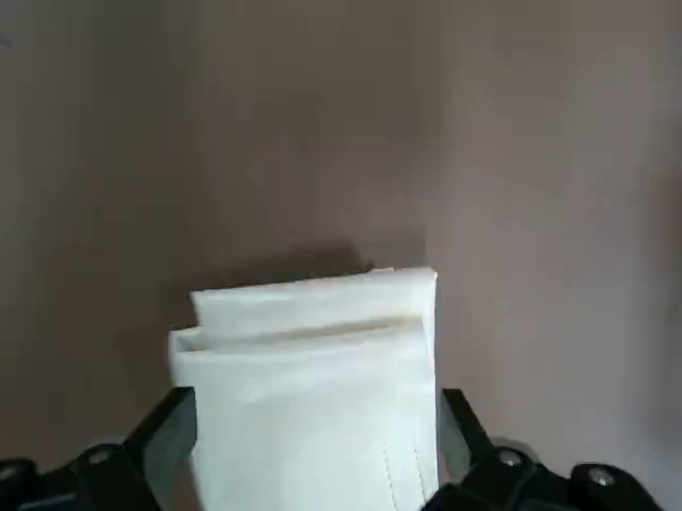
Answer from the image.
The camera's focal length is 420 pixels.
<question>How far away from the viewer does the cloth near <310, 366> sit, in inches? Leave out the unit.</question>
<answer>11</answer>
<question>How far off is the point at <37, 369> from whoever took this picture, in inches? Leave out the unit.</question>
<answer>10</answer>
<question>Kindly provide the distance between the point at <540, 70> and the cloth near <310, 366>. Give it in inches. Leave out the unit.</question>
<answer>14</answer>
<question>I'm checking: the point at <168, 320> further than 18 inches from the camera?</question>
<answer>no</answer>
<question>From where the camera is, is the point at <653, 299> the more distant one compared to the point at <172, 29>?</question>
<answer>yes</answer>
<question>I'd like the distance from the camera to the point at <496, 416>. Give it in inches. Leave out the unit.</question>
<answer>17</answer>
